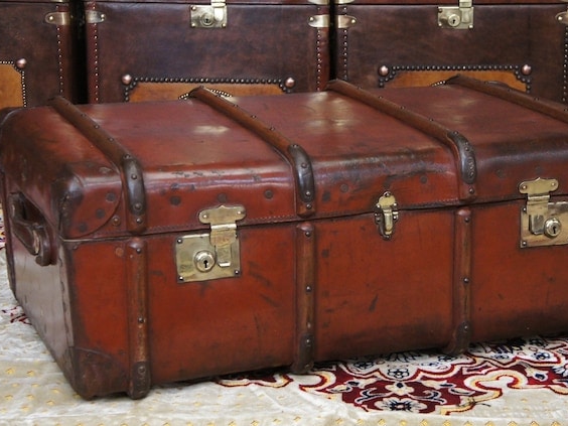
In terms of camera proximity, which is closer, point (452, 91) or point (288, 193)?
point (288, 193)

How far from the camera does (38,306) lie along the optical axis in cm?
257

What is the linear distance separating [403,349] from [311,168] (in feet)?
1.54

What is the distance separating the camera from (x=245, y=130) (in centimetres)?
259

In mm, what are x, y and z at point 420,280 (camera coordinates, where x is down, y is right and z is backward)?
(143, 289, -2456)

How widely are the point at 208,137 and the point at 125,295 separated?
1.46ft

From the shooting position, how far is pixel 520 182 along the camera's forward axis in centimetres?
247

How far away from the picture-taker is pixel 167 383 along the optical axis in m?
2.39

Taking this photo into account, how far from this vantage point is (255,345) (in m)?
2.38

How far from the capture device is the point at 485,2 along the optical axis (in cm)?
372

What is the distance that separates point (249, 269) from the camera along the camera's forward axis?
7.65 feet

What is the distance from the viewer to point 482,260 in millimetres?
2482

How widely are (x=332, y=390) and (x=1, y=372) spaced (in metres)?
0.70

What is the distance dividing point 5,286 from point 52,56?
0.97m

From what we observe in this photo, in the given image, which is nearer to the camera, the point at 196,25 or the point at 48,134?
the point at 48,134

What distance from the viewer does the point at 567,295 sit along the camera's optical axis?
257 centimetres

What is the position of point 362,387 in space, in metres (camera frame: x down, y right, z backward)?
(0.36, 0.16, -2.40)

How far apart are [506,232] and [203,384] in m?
0.72

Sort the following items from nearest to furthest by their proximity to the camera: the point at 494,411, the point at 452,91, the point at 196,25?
the point at 494,411 < the point at 452,91 < the point at 196,25

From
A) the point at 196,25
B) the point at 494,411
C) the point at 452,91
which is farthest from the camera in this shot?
the point at 196,25

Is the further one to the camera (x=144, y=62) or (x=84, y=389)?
(x=144, y=62)

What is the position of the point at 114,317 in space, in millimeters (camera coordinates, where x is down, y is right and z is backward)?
(201, -326, -2252)

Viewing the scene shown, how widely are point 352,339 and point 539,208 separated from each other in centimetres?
49
